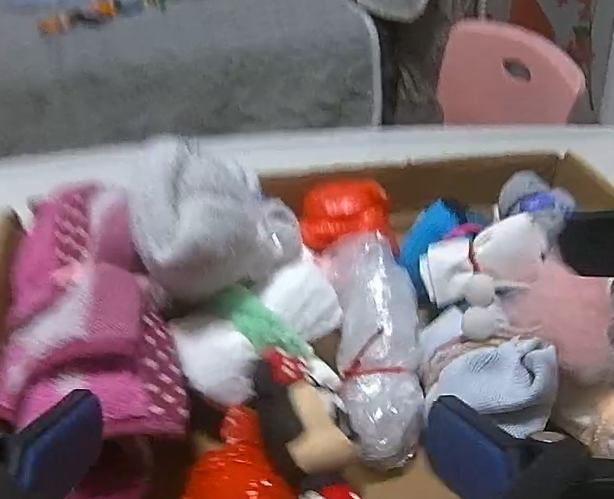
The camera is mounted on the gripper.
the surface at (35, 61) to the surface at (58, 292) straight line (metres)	0.91
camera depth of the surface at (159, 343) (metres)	0.21
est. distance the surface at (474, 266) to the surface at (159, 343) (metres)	0.12
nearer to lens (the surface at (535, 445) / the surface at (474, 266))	surface at (535, 445)
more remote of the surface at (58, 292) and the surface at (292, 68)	surface at (292, 68)
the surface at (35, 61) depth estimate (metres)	0.96
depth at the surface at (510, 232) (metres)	0.23
